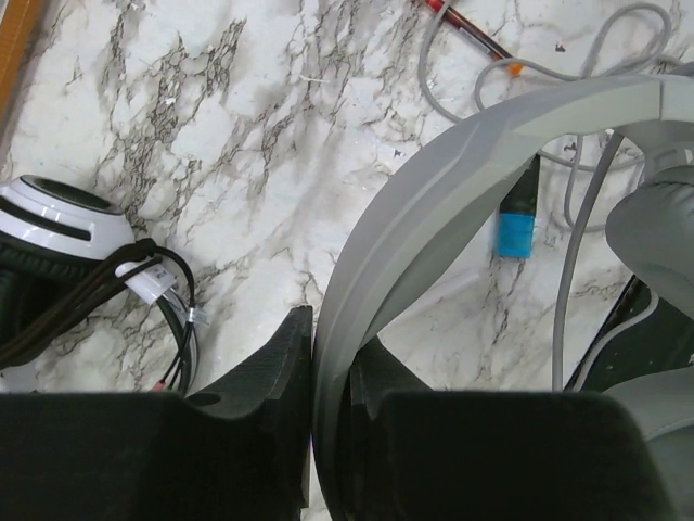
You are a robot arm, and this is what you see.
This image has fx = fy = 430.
**Question:** How far from the camera would you say the spot at (x=630, y=39) is? Give it in cm. Number only.
**Answer:** 33.3

**Question:** How far from the camera would you say the spot at (x=38, y=117) is? Give it in cm. Number only.
**Answer:** 36.3

**Question:** How much distance separates the camera from the spot at (x=608, y=267)? Give it in cm. Number only.
**Answer:** 33.6

**Question:** The spot at (x=278, y=96) from the spot at (x=630, y=39), distance? Give it in cm. Number only.
**Answer:** 28.5

